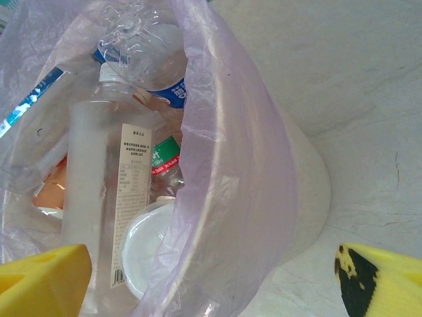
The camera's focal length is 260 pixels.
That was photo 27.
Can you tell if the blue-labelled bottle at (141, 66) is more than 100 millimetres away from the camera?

Yep.

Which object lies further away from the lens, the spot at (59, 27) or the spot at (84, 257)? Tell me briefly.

The spot at (59, 27) sits farther back.

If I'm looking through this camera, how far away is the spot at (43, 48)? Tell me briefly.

Looks like 243 millimetres.

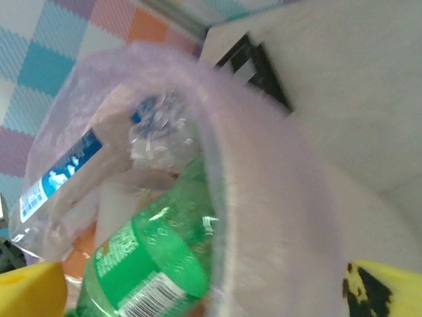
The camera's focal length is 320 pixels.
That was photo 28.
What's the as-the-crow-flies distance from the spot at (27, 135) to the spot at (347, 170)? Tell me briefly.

Just about 570 millimetres.

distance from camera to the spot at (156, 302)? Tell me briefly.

Somewhere near 161 millimetres.

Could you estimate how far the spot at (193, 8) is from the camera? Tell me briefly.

Estimated at 736 millimetres.

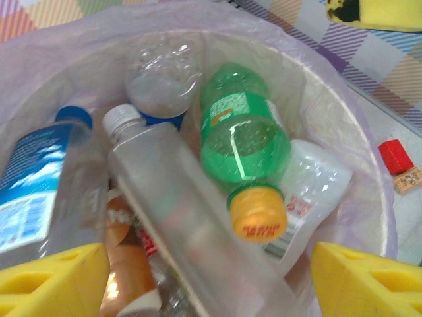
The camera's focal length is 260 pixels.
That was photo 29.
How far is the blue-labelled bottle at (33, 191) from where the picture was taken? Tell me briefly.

Depth: 134 millimetres.

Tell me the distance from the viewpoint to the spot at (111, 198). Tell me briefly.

About 191 millimetres.

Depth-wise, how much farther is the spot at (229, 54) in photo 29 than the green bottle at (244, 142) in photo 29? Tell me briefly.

I'd say 64 millimetres.

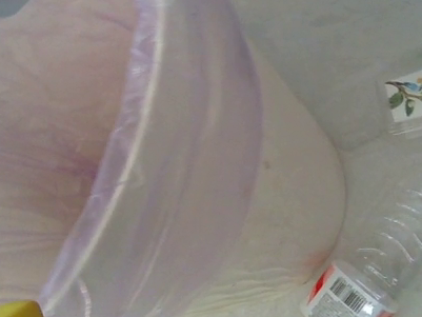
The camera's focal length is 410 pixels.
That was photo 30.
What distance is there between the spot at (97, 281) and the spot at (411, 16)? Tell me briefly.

It's about 396 millimetres.

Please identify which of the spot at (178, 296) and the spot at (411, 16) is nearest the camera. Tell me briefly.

the spot at (178, 296)

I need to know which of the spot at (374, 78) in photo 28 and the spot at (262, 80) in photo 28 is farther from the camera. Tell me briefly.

The spot at (262, 80) in photo 28 is the farther one.

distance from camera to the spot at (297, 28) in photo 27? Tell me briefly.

Roughly 428 millimetres.

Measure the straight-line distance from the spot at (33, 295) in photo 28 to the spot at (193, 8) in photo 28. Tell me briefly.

762 millimetres or so.

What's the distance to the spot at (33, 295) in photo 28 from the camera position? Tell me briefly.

That's 77 millimetres.

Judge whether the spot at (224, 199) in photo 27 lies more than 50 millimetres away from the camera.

Yep.

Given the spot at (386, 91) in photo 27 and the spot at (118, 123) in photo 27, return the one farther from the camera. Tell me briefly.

The spot at (386, 91) in photo 27 sits farther back.

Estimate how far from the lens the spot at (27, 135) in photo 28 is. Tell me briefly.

It's roughly 605 millimetres from the lens.

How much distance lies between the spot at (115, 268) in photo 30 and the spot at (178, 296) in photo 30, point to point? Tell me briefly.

Around 52 millimetres.

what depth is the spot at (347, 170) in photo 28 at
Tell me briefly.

It's 414 millimetres away.

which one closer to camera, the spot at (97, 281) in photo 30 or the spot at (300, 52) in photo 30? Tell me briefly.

The spot at (97, 281) in photo 30.

